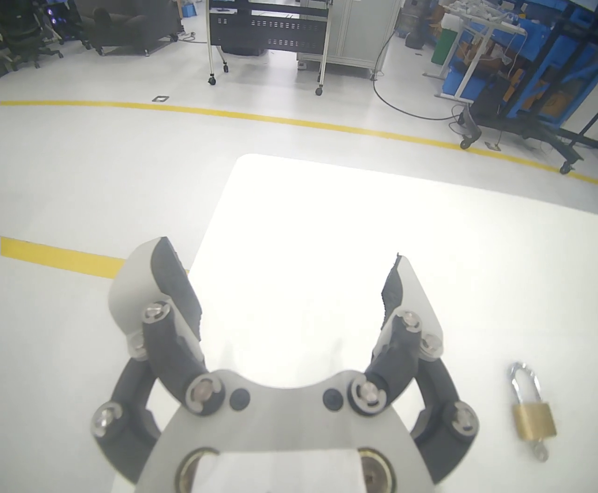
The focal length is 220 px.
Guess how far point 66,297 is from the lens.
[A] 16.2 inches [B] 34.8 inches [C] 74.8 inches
[B] 34.8 inches
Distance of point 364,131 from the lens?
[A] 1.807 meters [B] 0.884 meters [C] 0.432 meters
[A] 1.807 meters
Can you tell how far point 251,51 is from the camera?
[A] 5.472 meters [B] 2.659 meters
[B] 2.659 meters
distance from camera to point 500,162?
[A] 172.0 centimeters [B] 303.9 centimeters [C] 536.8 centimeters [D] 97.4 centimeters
[A] 172.0 centimeters
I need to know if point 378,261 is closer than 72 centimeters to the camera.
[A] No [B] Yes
[B] Yes
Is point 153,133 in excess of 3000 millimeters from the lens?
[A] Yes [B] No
[B] No
